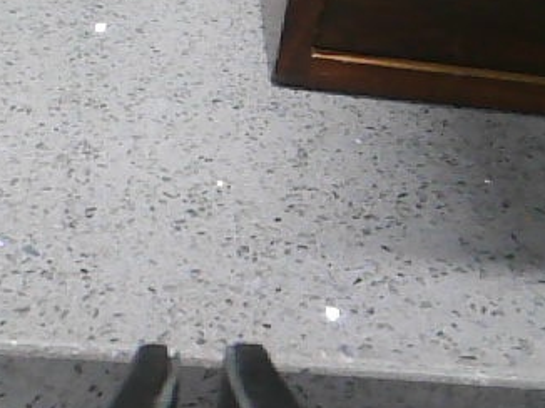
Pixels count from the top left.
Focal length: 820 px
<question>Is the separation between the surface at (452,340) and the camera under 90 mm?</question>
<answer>no</answer>
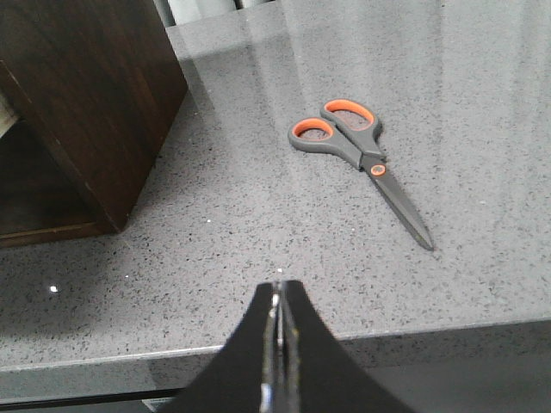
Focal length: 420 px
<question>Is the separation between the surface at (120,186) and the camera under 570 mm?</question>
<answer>yes</answer>
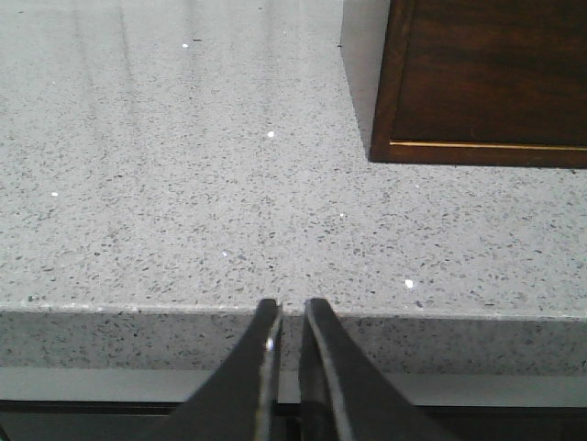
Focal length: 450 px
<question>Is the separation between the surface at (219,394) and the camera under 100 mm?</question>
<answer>yes</answer>
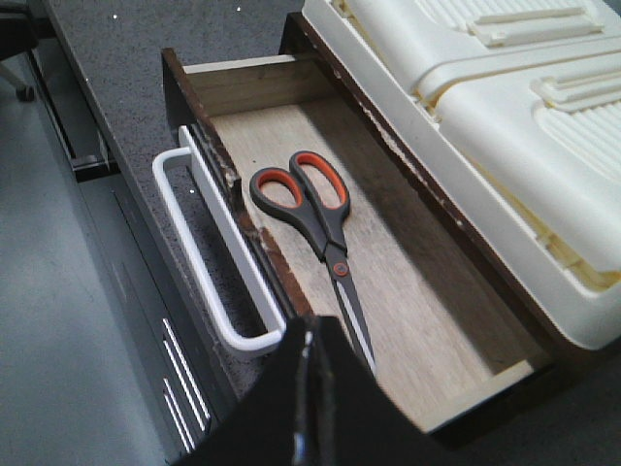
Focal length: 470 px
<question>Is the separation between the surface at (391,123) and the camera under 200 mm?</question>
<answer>no</answer>
